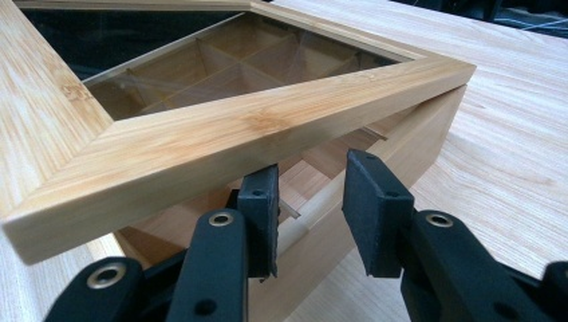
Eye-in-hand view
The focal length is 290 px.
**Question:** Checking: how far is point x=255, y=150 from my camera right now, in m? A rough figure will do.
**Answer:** approx. 0.08 m

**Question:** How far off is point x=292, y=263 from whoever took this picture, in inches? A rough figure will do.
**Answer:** approx. 5 in

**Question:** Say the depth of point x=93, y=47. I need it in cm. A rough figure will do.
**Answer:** approx. 23 cm

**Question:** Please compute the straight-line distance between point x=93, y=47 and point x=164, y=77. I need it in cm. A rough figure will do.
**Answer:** approx. 6 cm

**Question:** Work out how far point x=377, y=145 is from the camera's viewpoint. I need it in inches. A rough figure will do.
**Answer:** approx. 6 in

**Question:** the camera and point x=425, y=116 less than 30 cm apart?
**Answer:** yes

